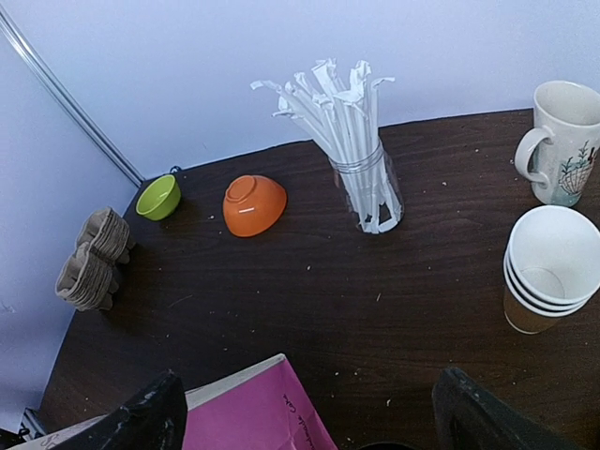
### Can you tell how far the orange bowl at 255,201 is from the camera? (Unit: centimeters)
49.5 cm

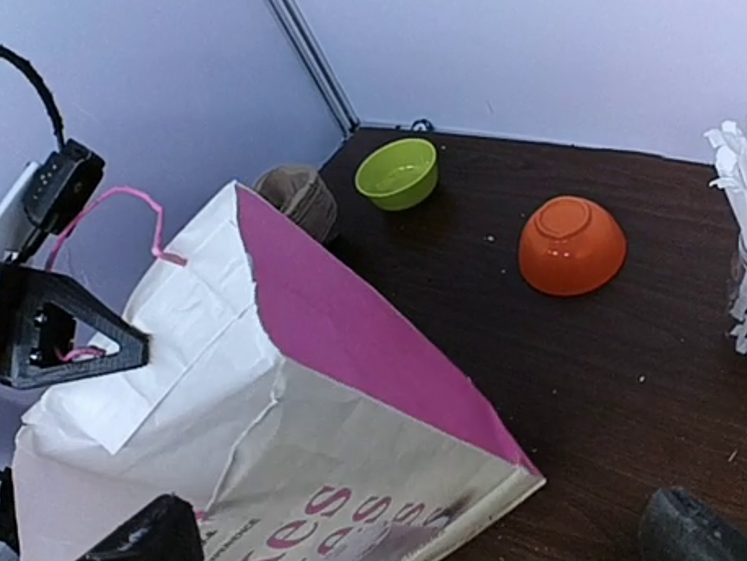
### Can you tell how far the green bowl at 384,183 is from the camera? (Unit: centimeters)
75.6 cm

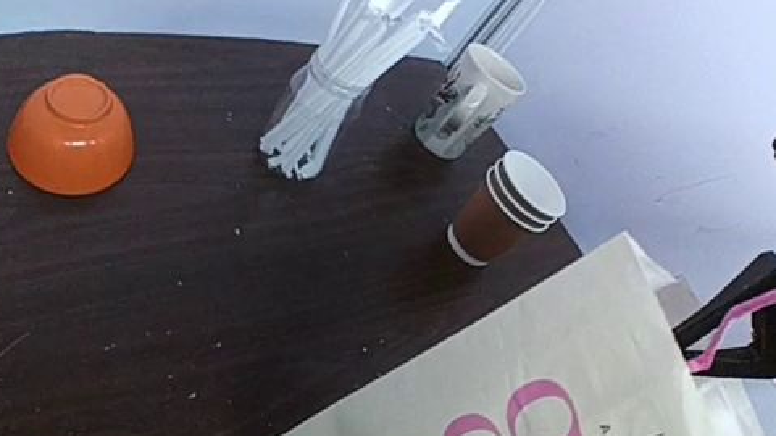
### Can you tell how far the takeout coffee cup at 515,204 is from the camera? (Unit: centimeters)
53.8 cm

